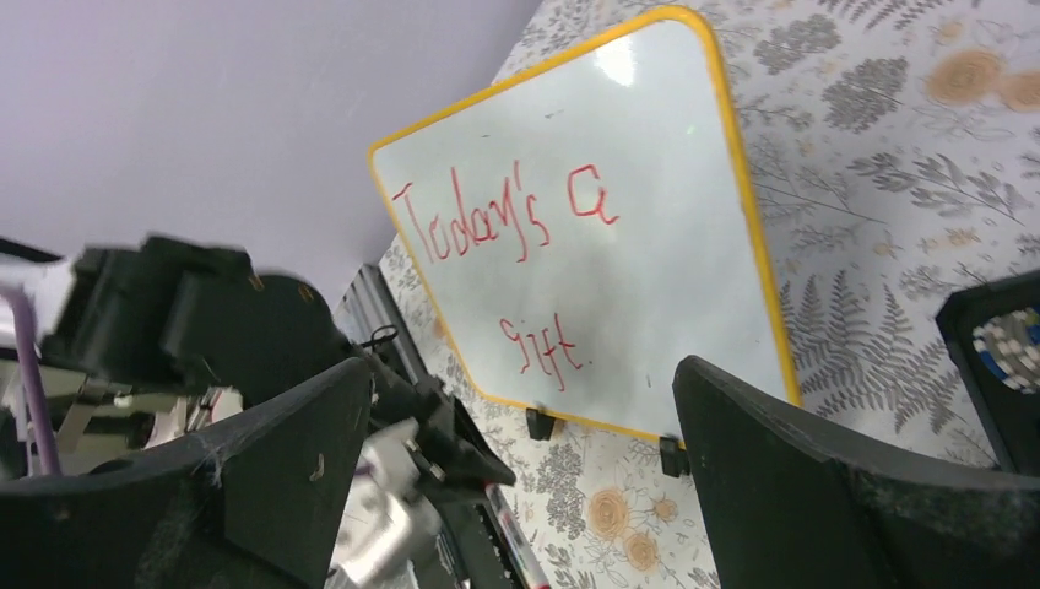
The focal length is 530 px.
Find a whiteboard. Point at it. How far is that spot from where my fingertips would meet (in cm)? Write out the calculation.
Where the fingertips would meet: pixel (522, 366), depth ≈ 14.9 cm
Whiteboard: pixel (568, 195), depth ≈ 34.3 cm
Forward = object depth − fingertip depth = 34.3 − 14.9 = 19.4 cm
Right of the fingertips ≈ 2.9 cm
Down from the fingertips ≈ -8.6 cm
Total distance = √(forward² + right² + down²) = √(19.4² + 2.9² + (-8.6)²) = 21.4 cm
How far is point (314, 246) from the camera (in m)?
0.904
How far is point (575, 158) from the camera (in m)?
0.324
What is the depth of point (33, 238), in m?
0.715
